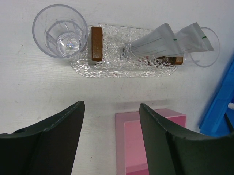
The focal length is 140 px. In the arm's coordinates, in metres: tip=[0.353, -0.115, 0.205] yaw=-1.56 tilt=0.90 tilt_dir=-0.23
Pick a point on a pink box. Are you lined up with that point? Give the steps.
Pink box: pixel (134, 145)
Spot straight below the gripper: (90, 94)
Error right in the picture: about 0.112 m
Error up in the picture: about -0.134 m
Picture right, in the arm's axes = (cos(yaw), sin(yaw)) = (cos(-1.56), sin(-1.56)) = (0.011, -1.000)
Picture up, in the arm's axes = (-sin(yaw), cos(yaw)) = (1.000, 0.011)
Move = error right * picture right + error up * picture up = 0.112 * (0.011, -1.000) + (-0.134) * (1.000, 0.011) = (-0.133, -0.113) m
Goal = tip + move = (0.353, -0.115) + (-0.133, -0.113) = (0.220, -0.228) m
Length of the move = sqrt((-0.133)^2 + (-0.113)^2) = 0.175 m
Lined up (within 0.02 m)? 0.175 >= 0.02, so no
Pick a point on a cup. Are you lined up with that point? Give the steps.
Cup: pixel (60, 30)
Spot straight below the gripper: (90, 94)
Error right in the picture: about -0.067 m
Error up in the picture: about 0.134 m
Picture right, in the arm's axes = (cos(yaw), sin(yaw)) = (cos(-1.56), sin(-1.56)) = (0.011, -1.000)
Picture up, in the arm's axes = (-sin(yaw), cos(yaw)) = (1.000, 0.011)
Move = error right * picture right + error up * picture up = -0.067 * (0.011, -1.000) + 0.134 * (1.000, 0.011) = (0.133, 0.068) m
Goal = tip + move = (0.353, -0.115) + (0.133, 0.068) = (0.486, -0.047) m
Length of the move = sqrt(0.133^2 + 0.068^2) = 0.149 m
Lined up (within 0.02 m)? 0.149 >= 0.02, so no
